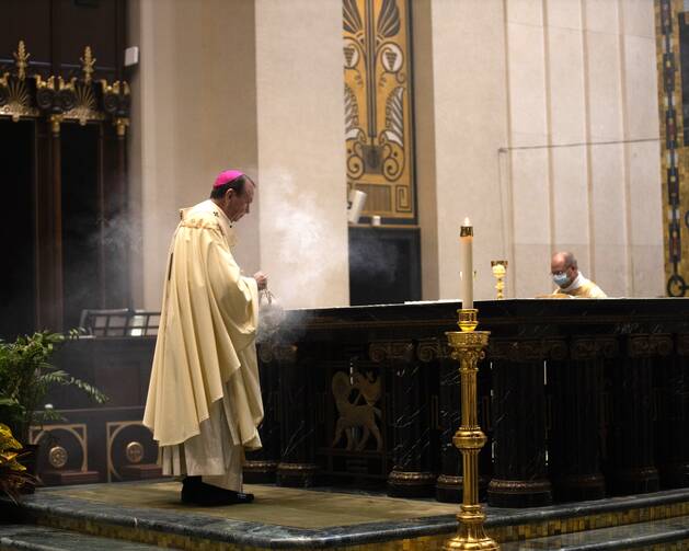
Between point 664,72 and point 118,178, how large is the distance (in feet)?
21.6

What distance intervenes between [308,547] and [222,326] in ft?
8.16

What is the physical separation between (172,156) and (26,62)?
1581mm

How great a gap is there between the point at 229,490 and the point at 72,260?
23.4 feet

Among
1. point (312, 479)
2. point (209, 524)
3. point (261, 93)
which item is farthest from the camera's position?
point (261, 93)

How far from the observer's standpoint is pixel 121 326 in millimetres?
17004

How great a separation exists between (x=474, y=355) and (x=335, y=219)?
10.3 meters

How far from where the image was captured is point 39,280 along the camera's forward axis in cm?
1841

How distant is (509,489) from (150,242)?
8.02m

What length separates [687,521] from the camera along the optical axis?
11.7 metres

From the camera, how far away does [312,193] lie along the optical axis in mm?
19085

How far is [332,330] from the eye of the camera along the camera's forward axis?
523 inches

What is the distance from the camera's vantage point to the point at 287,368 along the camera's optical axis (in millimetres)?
13778

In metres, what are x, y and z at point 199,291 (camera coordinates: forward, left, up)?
(11.77, 0.78, -0.09)

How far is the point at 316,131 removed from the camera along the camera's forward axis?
19196 millimetres

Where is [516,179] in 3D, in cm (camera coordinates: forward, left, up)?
(2162, -171, 96)

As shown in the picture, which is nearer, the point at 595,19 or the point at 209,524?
the point at 209,524

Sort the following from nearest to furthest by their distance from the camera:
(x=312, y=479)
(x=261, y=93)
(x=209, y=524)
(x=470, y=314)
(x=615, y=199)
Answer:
(x=470, y=314) < (x=209, y=524) < (x=312, y=479) < (x=261, y=93) < (x=615, y=199)

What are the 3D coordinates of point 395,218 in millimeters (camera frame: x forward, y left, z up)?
(20858, -494, 546)

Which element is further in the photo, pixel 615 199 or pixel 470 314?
pixel 615 199

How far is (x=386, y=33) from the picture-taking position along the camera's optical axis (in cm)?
2099

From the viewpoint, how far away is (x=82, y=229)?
18827 millimetres

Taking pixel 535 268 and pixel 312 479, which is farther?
pixel 535 268
